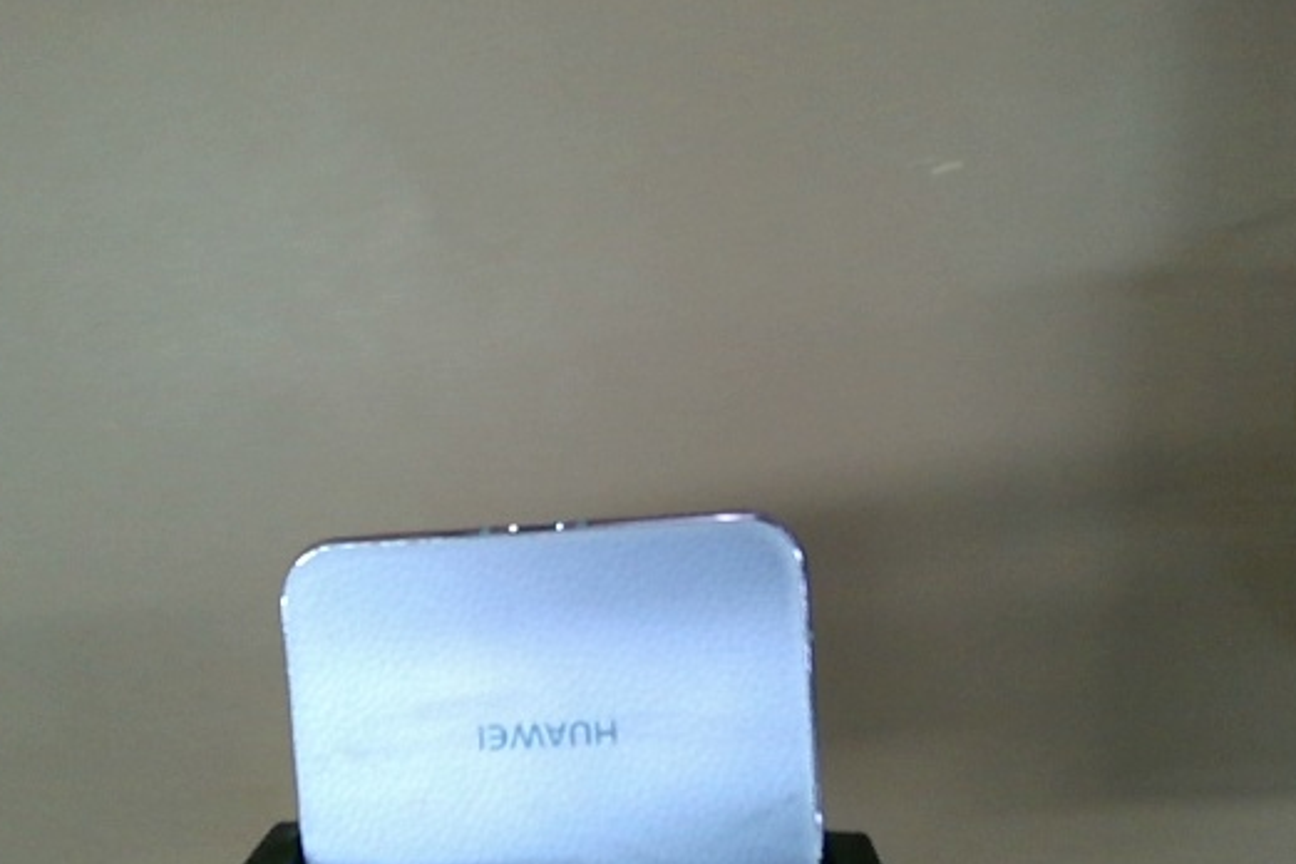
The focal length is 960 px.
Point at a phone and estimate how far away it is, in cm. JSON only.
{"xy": [552, 723], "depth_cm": 13.9}
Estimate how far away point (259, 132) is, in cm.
34.5
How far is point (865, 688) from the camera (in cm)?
38.8
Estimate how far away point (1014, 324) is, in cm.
36.7
